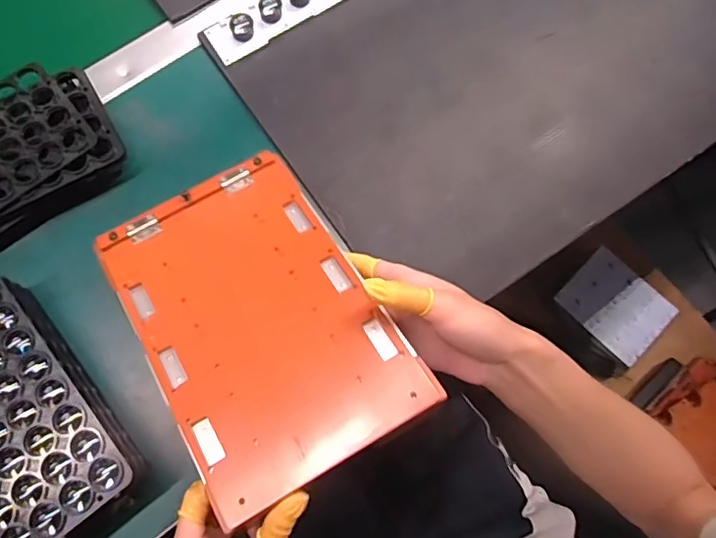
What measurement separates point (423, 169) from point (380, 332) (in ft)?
0.605

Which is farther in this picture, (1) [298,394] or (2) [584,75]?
(2) [584,75]

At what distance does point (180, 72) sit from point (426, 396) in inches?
14.19

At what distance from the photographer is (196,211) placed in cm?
43.5

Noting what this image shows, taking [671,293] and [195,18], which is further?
[671,293]

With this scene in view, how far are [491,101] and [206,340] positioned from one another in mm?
346

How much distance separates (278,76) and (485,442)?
1.473 feet

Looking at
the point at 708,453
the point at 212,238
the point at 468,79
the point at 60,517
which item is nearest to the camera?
the point at 60,517

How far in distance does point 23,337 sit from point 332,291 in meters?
0.233

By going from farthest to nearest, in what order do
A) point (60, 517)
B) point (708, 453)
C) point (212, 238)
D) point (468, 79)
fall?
point (708, 453), point (468, 79), point (212, 238), point (60, 517)

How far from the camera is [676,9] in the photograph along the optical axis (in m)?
0.562

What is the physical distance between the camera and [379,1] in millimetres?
545

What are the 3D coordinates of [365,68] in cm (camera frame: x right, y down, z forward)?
(0.6, -19.0, 52.6)

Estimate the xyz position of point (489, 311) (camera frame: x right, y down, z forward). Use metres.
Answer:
(0.093, 0.031, 0.395)

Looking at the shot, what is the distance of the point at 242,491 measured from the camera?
0.341 metres

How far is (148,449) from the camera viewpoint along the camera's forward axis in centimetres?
43.8

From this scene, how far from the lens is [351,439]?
355 millimetres

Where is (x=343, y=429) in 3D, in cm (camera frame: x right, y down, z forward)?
(-1.0, 10.6, 35.8)

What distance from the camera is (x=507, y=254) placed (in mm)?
484

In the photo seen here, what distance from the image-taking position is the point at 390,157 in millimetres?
503

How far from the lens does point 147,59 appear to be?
0.519 meters

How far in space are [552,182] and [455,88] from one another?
127 millimetres

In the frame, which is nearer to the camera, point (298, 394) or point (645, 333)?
point (298, 394)
